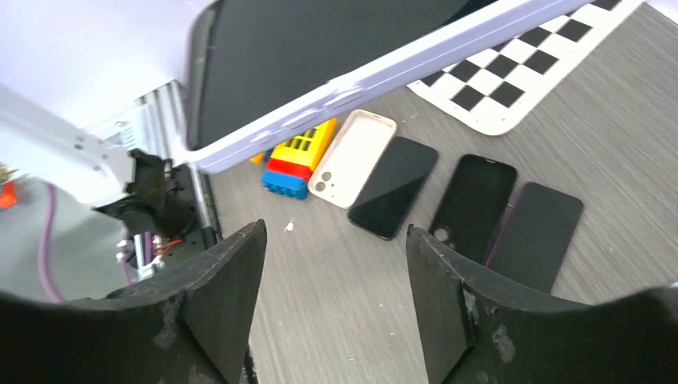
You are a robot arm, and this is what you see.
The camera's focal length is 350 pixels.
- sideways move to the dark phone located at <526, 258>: 21.6 centimetres right
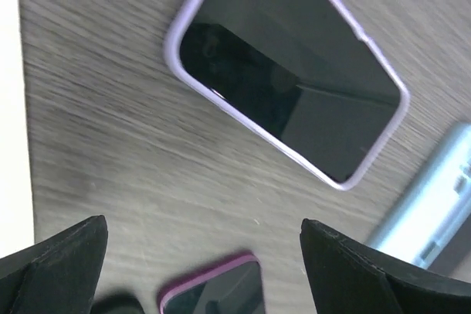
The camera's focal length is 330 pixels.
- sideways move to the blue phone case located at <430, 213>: 19.5 centimetres right
